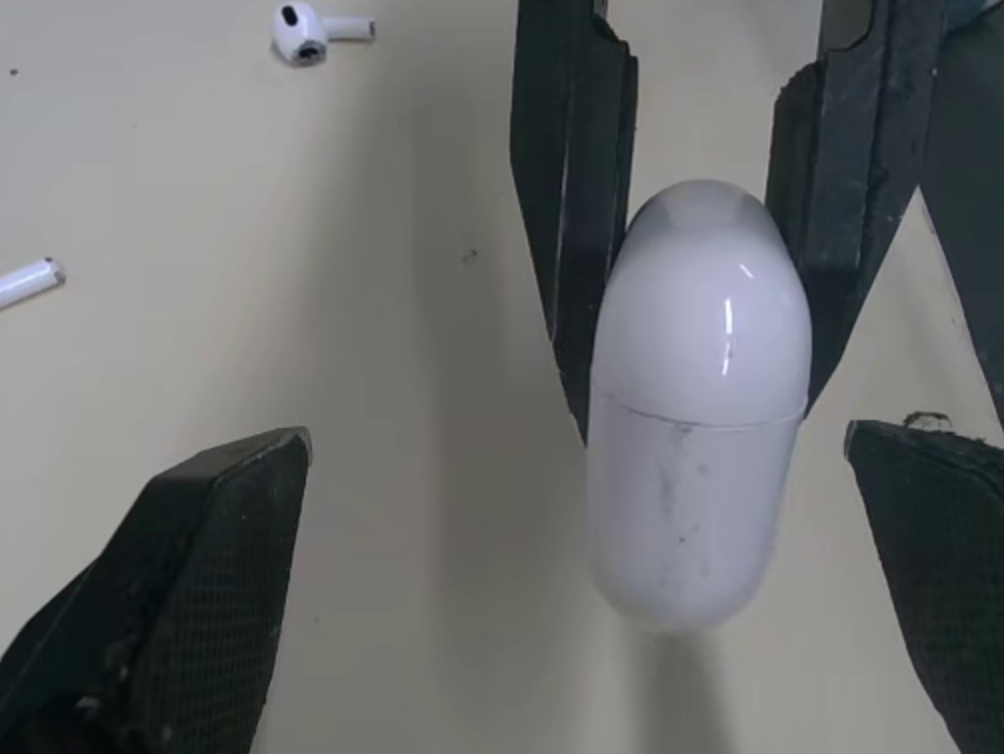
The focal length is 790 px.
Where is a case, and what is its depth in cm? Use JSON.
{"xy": [699, 431], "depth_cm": 7.7}
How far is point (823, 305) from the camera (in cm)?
8.7
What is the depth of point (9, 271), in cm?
17.6
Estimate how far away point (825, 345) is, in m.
0.09
